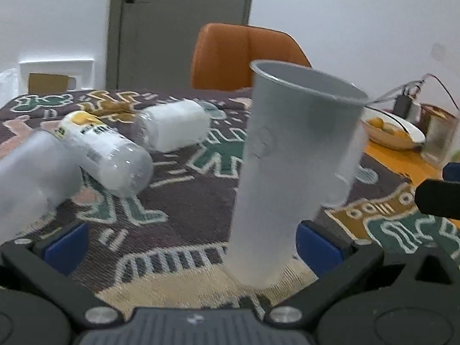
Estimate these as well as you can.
**Question:** Depth to the frosted cup at (306,112), please. Use cm. Format: JSON
**Answer:** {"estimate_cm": 17.0}

**Question:** Depth to the white-wrapped bottle at (106,154), please. Use cm. Format: JSON
**Answer:** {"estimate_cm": 32.7}

**Question:** Depth to the patterned woven cloth at (155,246), please. Use cm. Format: JSON
**Answer:** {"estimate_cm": 28.6}

**Question:** Would a 4 centimetres slot accommodate the white-wrapped bottle at (106,154) widthwise? Format: JSON
**Answer:** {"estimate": false}

